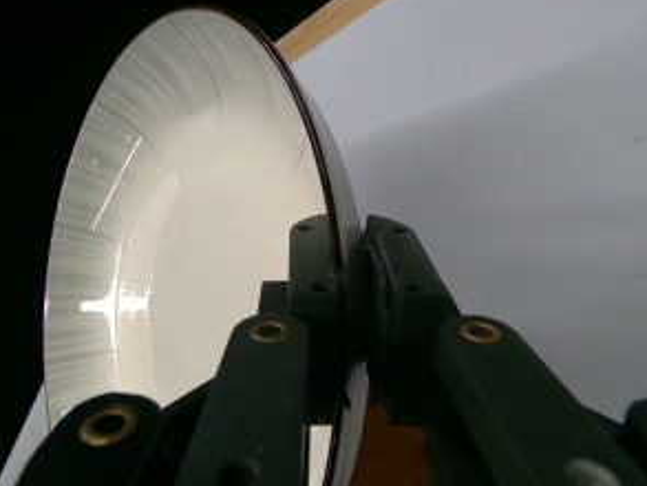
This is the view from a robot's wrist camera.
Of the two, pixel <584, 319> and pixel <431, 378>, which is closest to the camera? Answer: pixel <431, 378>
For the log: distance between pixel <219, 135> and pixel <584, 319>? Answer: roughly 13 cm
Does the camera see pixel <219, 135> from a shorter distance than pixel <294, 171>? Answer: no
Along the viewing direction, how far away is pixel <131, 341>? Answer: roughly 20 cm
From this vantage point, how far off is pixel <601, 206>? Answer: roughly 17 cm
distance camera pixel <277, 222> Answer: roughly 15 cm
